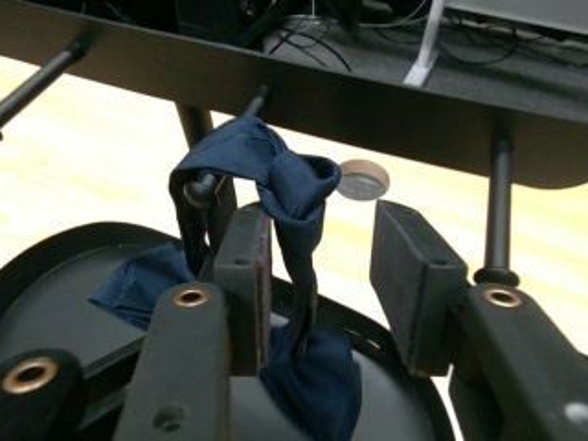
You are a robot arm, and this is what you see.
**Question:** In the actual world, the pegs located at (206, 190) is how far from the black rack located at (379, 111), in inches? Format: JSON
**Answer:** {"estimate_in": 2.1}

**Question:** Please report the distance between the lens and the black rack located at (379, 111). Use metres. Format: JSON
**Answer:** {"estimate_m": 0.106}

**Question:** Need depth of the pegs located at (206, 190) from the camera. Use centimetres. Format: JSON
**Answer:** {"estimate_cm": 8.0}

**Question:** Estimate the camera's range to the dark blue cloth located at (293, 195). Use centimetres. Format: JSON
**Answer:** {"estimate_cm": 9.0}

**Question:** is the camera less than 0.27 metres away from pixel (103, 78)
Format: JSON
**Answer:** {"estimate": true}

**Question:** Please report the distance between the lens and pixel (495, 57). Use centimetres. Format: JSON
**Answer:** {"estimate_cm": 155.5}

